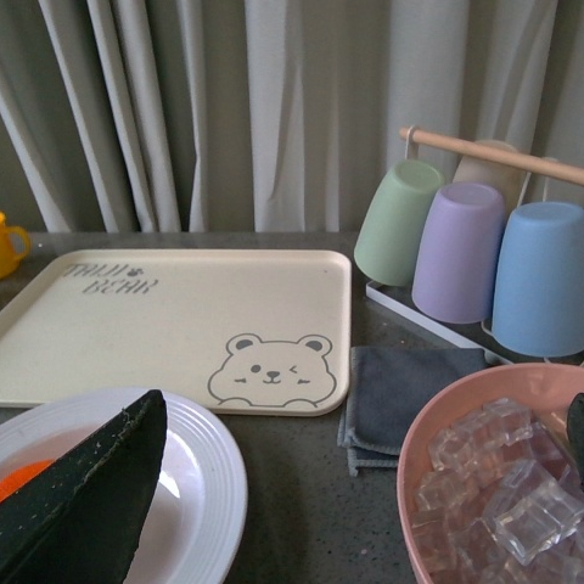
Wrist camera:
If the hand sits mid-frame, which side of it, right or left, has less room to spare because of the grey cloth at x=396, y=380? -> Right
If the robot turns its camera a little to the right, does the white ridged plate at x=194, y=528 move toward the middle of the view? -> No
